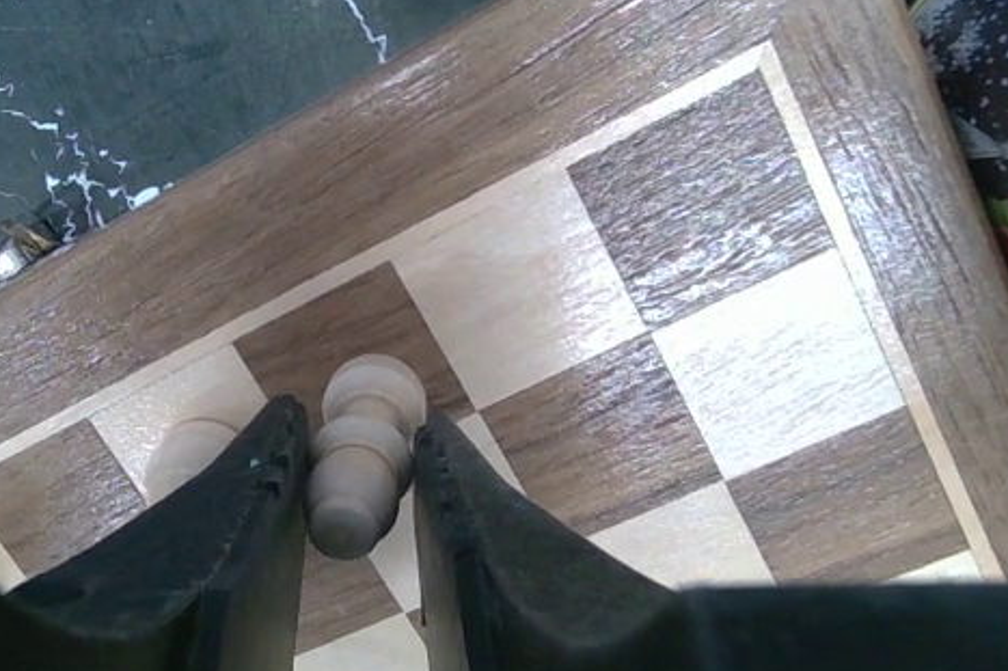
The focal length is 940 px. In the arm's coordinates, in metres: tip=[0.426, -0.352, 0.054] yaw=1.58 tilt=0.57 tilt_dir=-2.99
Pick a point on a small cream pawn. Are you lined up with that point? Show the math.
Small cream pawn: pixel (372, 408)
Spot straight below the gripper: (357, 422)
Offset right in the image ≈ 0.003 m
Offset up in the image ≈ 0.003 m
Image right, in the arm's axes = (cos(yaw), sin(yaw)) = (cos(1.58), sin(1.58)) = (-0.009, 1.000)
Image up, in the arm's axes = (-sin(yaw), cos(yaw)) = (-1.000, -0.009)
Move = offset right * image right + offset up * image up = 0.003 * (-0.009, 1.000) + 0.003 * (-1.000, -0.009) = (-0.003, 0.003) m
New position = tip + move = (0.426, -0.352) + (-0.003, 0.003) = (0.423, -0.349) m
Length of the move = sqrt((-0.003)^2 + 0.003^2) = 0.004 m
Lined up (within 0.02 m)? 0.004 < 0.02, so yes
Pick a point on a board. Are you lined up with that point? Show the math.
Board: pixel (627, 210)
Spot straight below the gripper: (357, 422)
Offset right in the image ≈ 0.041 m
Offset up in the image ≈ 0.034 m
Image right, in the arm's axes = (cos(yaw), sin(yaw)) = (cos(1.58), sin(1.58)) = (-0.009, 1.000)
Image up, in the arm's axes = (-sin(yaw), cos(yaw)) = (-1.000, -0.009)
Move = offset right * image right + offset up * image up = 0.041 * (-0.009, 1.000) + 0.034 * (-1.000, -0.009) = (-0.034, 0.041) m
New position = tip + move = (0.426, -0.352) + (-0.034, 0.041) = (0.392, -0.311) m
Length of the move = sqrt((-0.034)^2 + 0.041^2) = 0.053 m
Lined up (within 0.02 m)? 0.053 >= 0.02, so no
